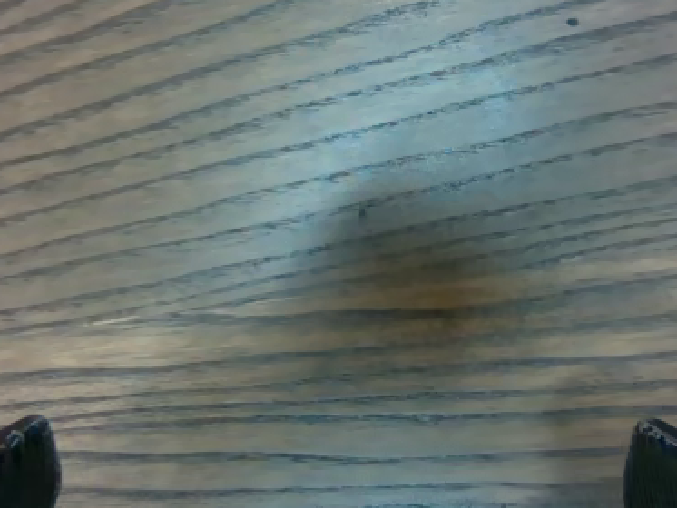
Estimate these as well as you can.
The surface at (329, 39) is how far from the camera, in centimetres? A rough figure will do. 14 cm
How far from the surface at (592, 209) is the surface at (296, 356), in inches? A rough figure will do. 3 in
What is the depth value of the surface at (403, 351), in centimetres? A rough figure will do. 14 cm
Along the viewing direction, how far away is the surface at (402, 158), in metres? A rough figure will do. 0.14 m
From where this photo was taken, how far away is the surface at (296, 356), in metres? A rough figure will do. 0.15 m
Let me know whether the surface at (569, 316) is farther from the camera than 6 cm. yes
